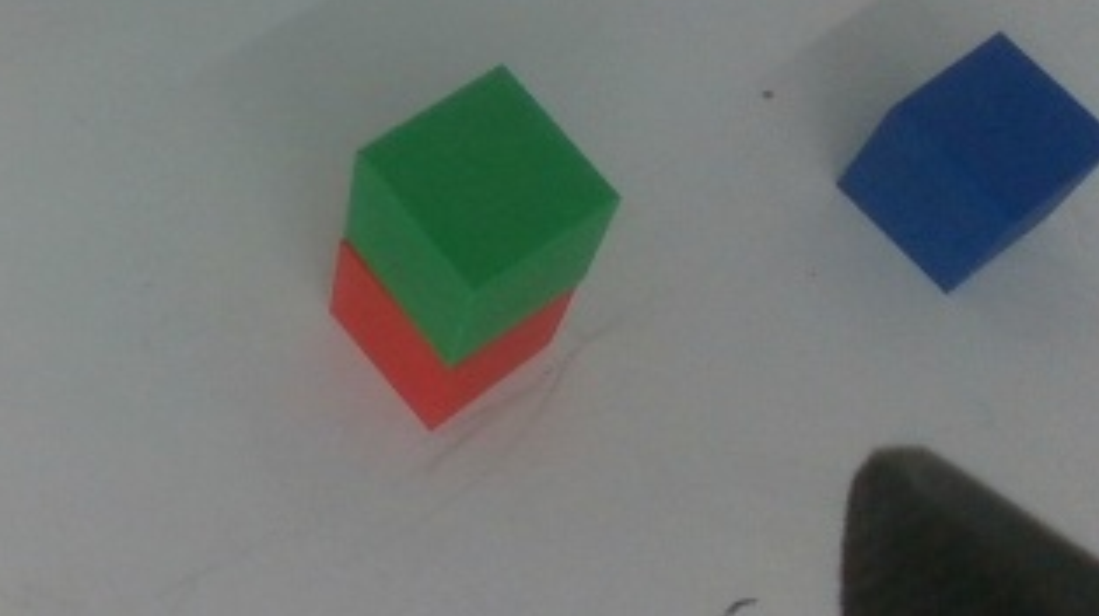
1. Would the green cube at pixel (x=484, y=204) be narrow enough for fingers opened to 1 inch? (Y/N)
N
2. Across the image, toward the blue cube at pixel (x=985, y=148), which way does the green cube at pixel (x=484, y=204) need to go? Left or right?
right
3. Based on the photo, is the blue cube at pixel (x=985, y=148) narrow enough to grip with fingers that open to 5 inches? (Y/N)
Y
